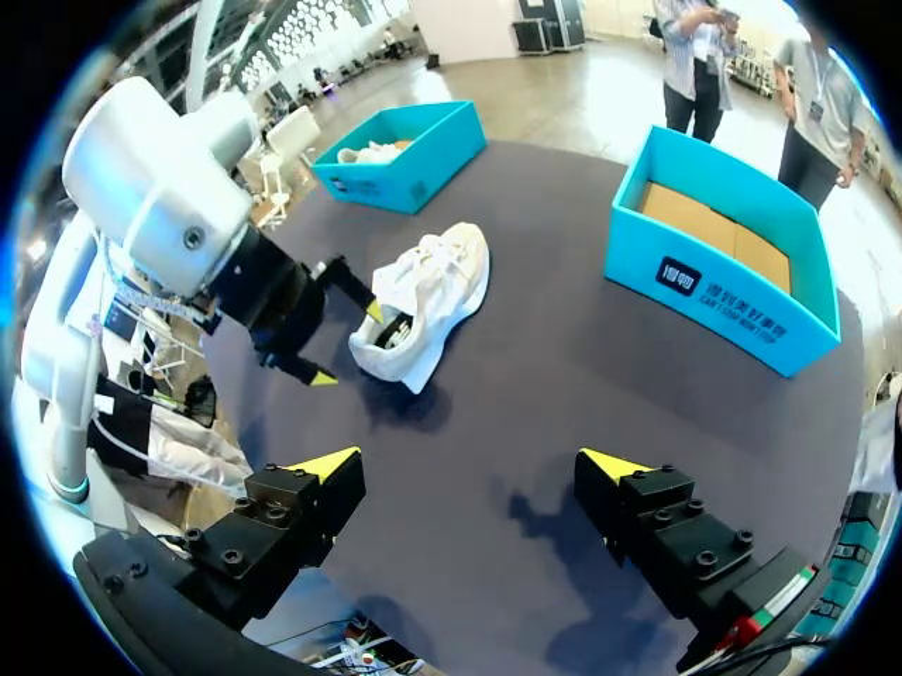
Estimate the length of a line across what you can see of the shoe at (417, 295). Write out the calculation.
Real size ≈ 13.3 cm
Opposite edges: (379, 269), (457, 323)
Size in the image = sqrt((457 - 379)^2 + (323 - 269)^2) = 95 px
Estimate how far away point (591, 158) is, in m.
0.534
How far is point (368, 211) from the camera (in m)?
0.651
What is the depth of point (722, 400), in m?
0.292
